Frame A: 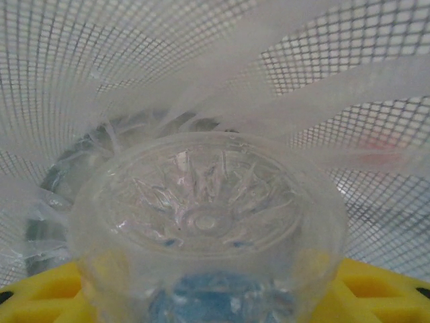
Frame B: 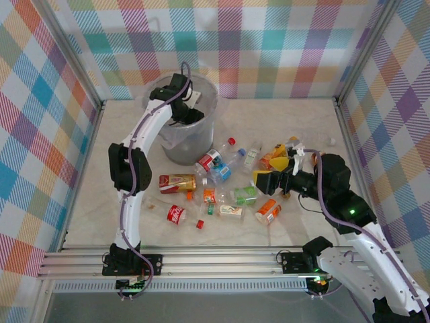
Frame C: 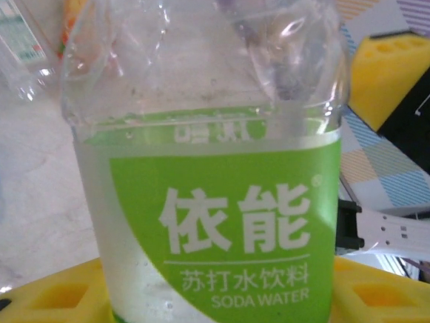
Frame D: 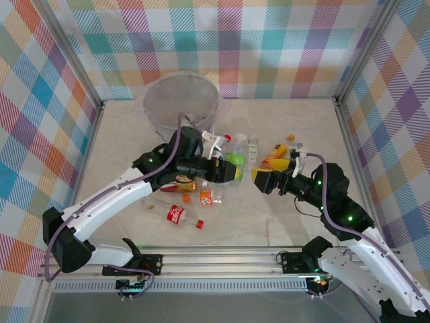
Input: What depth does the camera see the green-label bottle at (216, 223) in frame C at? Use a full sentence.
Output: Along the camera's viewing axis, the green-label bottle at (216, 223) in frame C is 51 millimetres out.
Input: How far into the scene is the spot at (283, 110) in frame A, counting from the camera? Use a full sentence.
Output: The z-distance from the camera to the spot at (283, 110) in frame A is 238 millimetres.
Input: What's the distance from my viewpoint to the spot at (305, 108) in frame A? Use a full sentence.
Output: The depth at the spot at (305, 108) in frame A is 235 millimetres.
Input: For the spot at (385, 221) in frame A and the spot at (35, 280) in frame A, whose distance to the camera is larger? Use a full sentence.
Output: Of the pair the spot at (385, 221) in frame A and the spot at (35, 280) in frame A, the one farther out is the spot at (385, 221) in frame A.
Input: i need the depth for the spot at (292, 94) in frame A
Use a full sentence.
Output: From where the picture was taken, the spot at (292, 94) in frame A is about 235 millimetres away.
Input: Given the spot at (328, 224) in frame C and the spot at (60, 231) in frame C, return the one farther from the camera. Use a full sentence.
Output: Of the spot at (328, 224) in frame C and the spot at (60, 231) in frame C, the camera is farther from the spot at (60, 231) in frame C.
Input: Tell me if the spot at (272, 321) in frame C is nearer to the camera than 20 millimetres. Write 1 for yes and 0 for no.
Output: 0
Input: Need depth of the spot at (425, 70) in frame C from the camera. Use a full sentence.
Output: The depth at the spot at (425, 70) in frame C is 159 millimetres.
